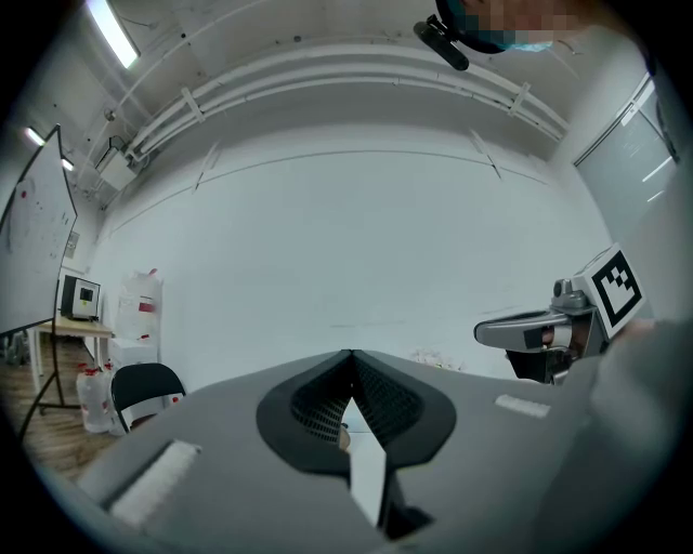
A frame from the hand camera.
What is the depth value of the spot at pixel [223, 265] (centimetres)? 76.6
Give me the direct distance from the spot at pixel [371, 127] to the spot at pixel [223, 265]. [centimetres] 147.8
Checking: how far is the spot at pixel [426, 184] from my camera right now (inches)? 33.3
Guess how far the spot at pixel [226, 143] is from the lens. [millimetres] 1124
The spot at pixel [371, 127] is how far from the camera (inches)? 41.5
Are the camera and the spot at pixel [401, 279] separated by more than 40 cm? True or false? True
